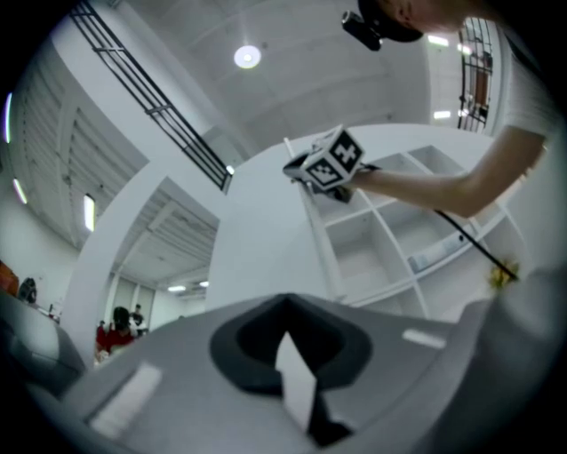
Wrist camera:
Find the real distance, not the image one, between the spot at (355, 234) and the spot at (240, 221). -> The Euclidean distance from the spot at (355, 234) to the spot at (240, 221) measures 41 in.
Camera distance of the spot at (325, 220)? -> Relative to the camera, the spot at (325, 220) sits at a depth of 34 in.
Please verify whether the lens is less than 80 in from the spot at (336, 212). Yes or no? -> yes
depth of the spot at (204, 184) -> In camera coordinates, the spot at (204, 184) has a depth of 58 in.
